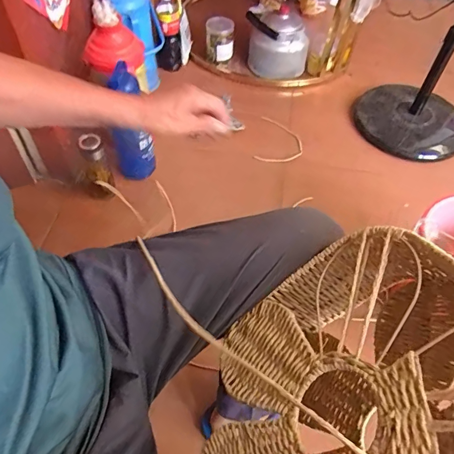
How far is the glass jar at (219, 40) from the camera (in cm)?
140.0
